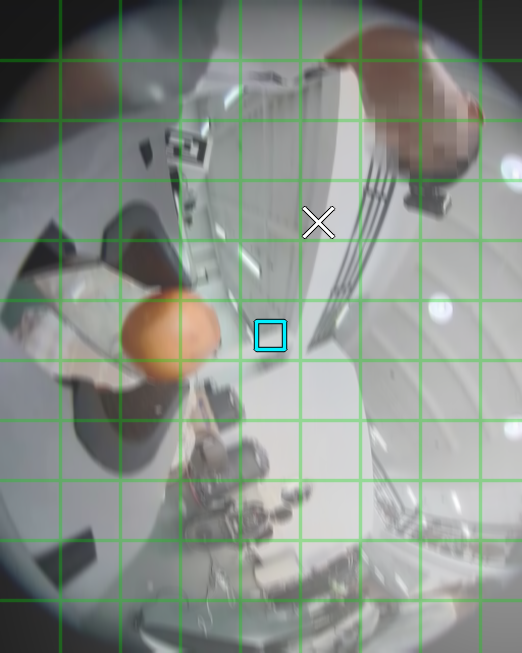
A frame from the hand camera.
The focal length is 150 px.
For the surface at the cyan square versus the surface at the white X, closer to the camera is the surface at the white X.
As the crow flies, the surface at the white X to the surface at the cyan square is 1.69 m.
